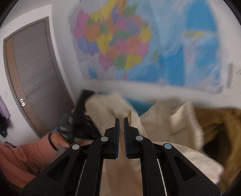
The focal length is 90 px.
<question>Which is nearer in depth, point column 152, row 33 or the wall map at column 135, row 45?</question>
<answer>Point column 152, row 33</answer>
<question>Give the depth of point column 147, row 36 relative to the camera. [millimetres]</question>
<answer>251 mm</answer>
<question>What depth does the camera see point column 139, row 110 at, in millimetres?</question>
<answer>450 mm</answer>
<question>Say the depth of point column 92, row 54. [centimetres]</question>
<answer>47.9 cm</answer>
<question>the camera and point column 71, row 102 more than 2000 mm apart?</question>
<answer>No</answer>
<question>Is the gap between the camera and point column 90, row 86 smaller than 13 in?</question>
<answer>No</answer>
